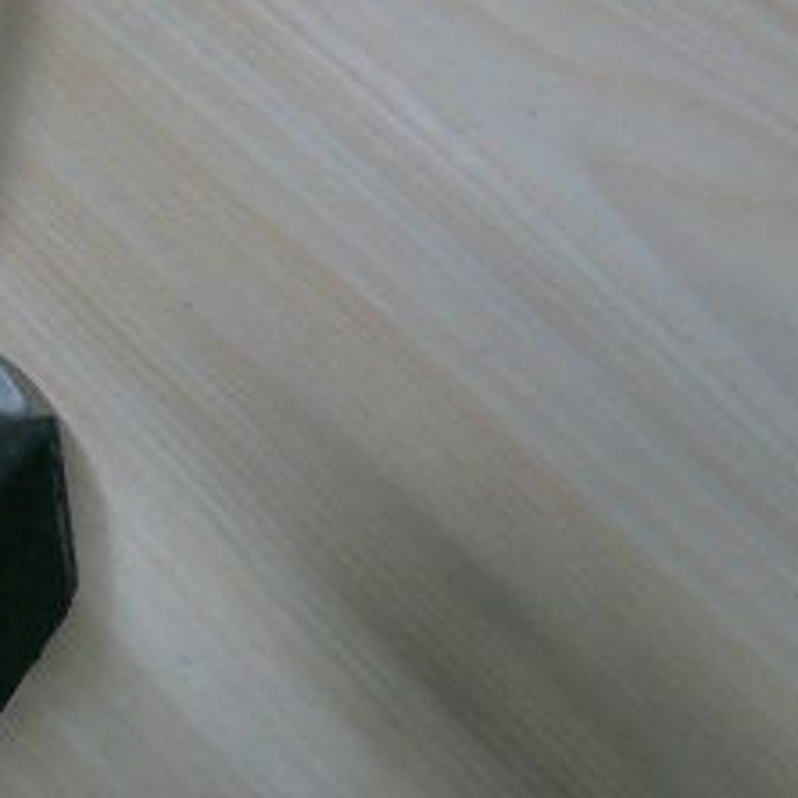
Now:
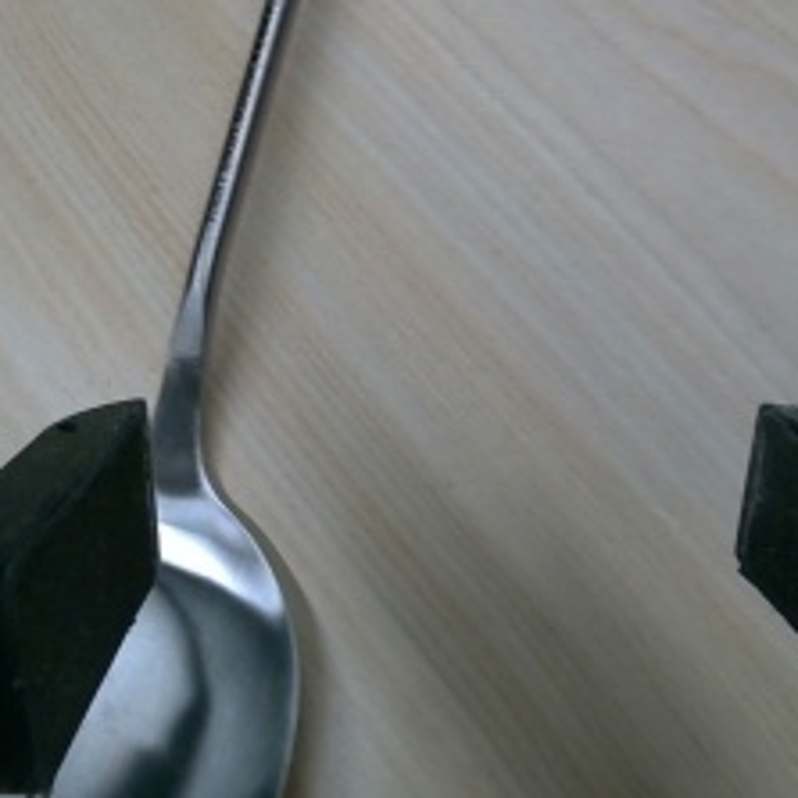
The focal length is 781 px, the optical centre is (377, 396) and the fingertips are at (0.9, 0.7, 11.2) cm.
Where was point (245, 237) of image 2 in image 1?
out of view
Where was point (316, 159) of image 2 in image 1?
[53, 36]
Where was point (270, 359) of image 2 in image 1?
[19, 217]
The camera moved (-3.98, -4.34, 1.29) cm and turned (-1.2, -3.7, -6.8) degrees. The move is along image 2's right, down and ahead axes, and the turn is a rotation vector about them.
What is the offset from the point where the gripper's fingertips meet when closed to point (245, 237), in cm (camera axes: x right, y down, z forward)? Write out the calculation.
Match in image 1: out of view, so can't triangulate
Estimated depth ≈ 16.5 cm
Right of the camera = (x − centre x) × depth / focal length = (245 − 377) × 16.5 / 781 = -2.8 cm
Down from the camera = (y − centre y) × depth / focal length = (237 − 396) × 16.5 / 781 = -3.4 cm
Offset = (right, down, depth) − fingertips = (-2.8, -3.4, 16.5) − (0.9, 0.7, 11.2) = (-3.7, -4.1, 5.3) cm
Would the fingertips close on that exact spot? no
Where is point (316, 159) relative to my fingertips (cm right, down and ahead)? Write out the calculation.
Match in image 1: (53, 36)
Lens distortion: small
Corrected for the turn = (53, 36) rotated by (1.2, 3.7, 6.8) degrees = (152, -8)
Disparity in y = -8 − 159 = -167 px
Pixels from centre = -8 − 396 = -404 px
Depth = (focal length × move down − pixels from centre × move ahead) / disparity = (781 × (-4.34) − (-404) × 1.29) / (-167) = (-3389.54 − (-521.16)) / (-167) = -2868.38 / (-167) = 17.2 cm
Right of the camera = (x − centre x) × depth / focal length = (316 − 377) × 17.2 / 781 = -1.3 cm
Down from the camera = (y − centre y) × depth / focal length = (159 − 396) × 17.2 / 781 = -5.2 cm
Offset = (right, down, depth) − fingertips = (-1.3, -5.2, 17.2) − (0.9, 0.7, 11.2) = (-2.2, -5.9, 6.0) cm
Would the fingertips close on that exact spot? no
